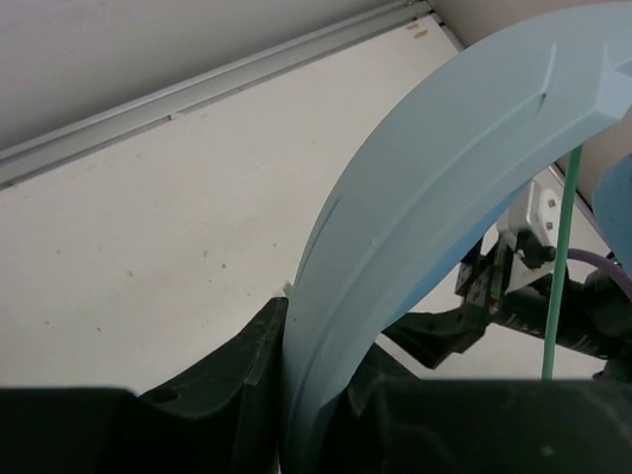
> How far does the point at <424, 257> lie from the point of view of this shot? Give it in inches.
3.0
> From the camera, how far is the point at <415, 111>? Give it in inches.
3.6
> For the log: distance between the point at <285, 336> and the point at <226, 207>? Give it in inches.
20.1
> Kindly provide the distance between the point at <252, 179> and the point at <403, 207>. Give it in inches.
21.8
> Is it the case that the point at <17, 10> is closer to the camera than the point at <252, 179>?
yes
